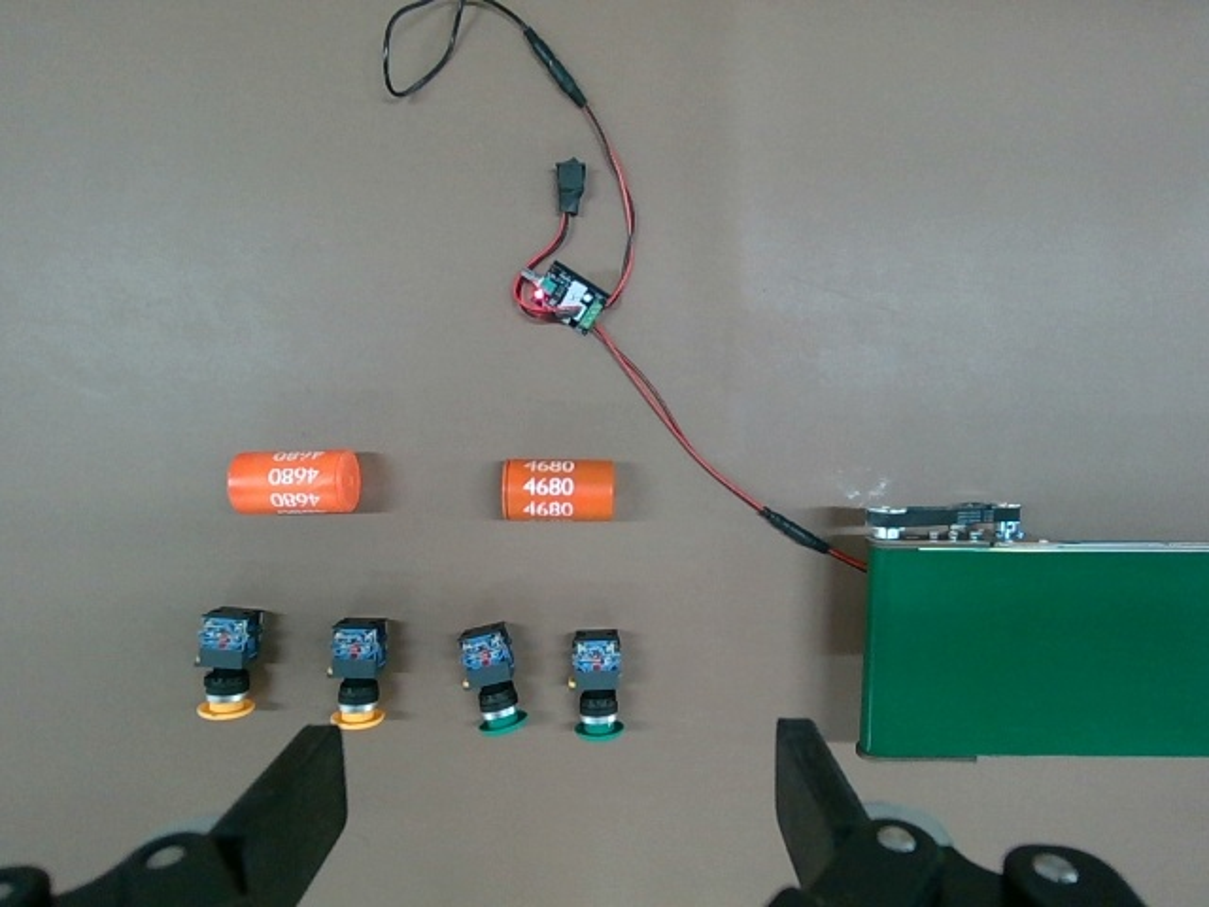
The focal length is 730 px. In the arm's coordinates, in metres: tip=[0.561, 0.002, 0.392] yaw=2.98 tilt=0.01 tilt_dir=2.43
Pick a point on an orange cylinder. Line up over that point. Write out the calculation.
Orange cylinder: pixel (267, 480)
Spot straight below the gripper: (591, 502)
Error right in the image ≈ -0.229 m
Error up in the image ≈ 0.019 m
Image right, in the arm's axes = (cos(yaw), sin(yaw)) = (cos(2.98), sin(2.98)) = (-0.987, 0.161)
Image up, in the arm's axes = (-sin(yaw), cos(yaw)) = (-0.161, -0.987)
Move = error right · image right + error up · image up = -0.229 · (-0.987, 0.161) + 0.019 · (-0.161, -0.987) = (0.223, -0.056) m
Target = tip + move = (0.561, 0.002) + (0.223, -0.056) = (0.784, -0.054) m
Distance to move = √(0.223² + (-0.056)²) = 0.230 m
Lined up already (within 0.02 m)? 0.230 ≥ 0.02, so no
